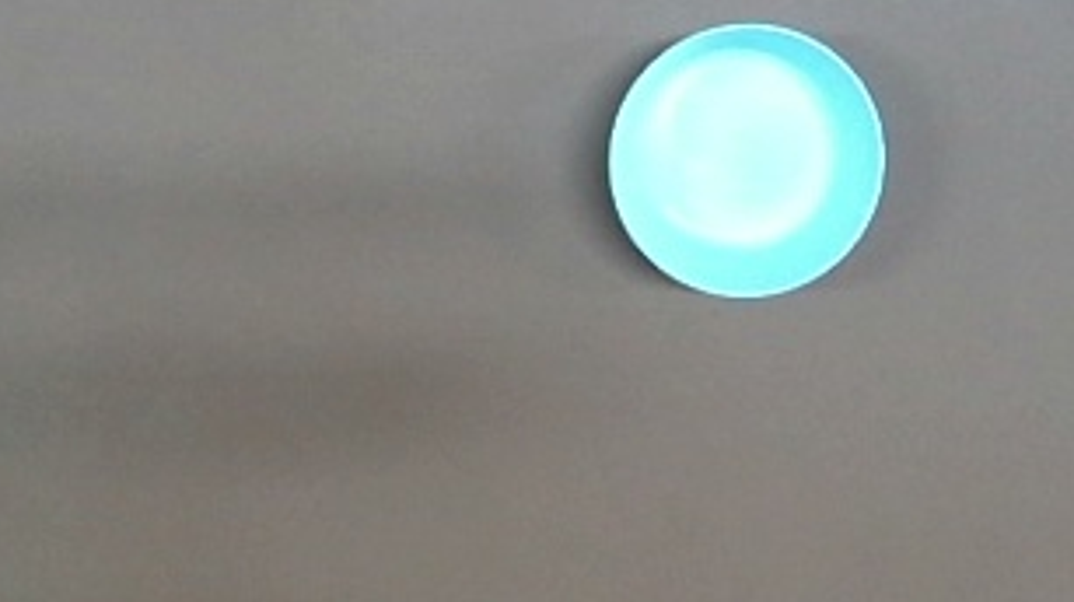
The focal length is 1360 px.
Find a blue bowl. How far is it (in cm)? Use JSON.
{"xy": [750, 134], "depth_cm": 60.1}
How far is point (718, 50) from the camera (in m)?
0.59
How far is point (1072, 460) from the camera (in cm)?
64.8
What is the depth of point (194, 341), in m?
0.64
